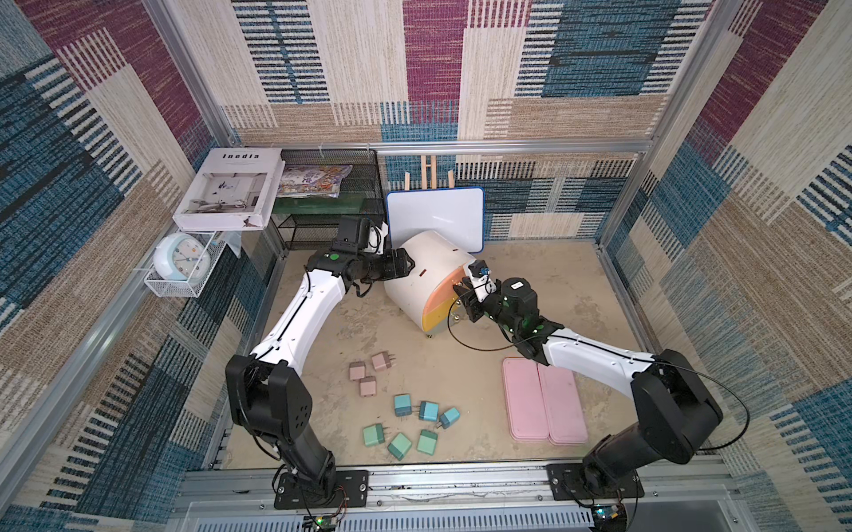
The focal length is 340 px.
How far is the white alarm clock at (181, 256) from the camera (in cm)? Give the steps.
Endpoints: (181, 232), (181, 280)
True size ≈ 9.4 cm
Apparent size = 280 - 232 = 48 px
Depth = focal length × true size / apparent size = 340 × 9.4 / 48 = 66.6 cm
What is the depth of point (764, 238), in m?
0.66
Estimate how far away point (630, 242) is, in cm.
111.7
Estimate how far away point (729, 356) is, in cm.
75.4
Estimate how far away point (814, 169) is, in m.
0.57
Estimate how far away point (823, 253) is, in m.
0.56
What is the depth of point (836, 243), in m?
0.55
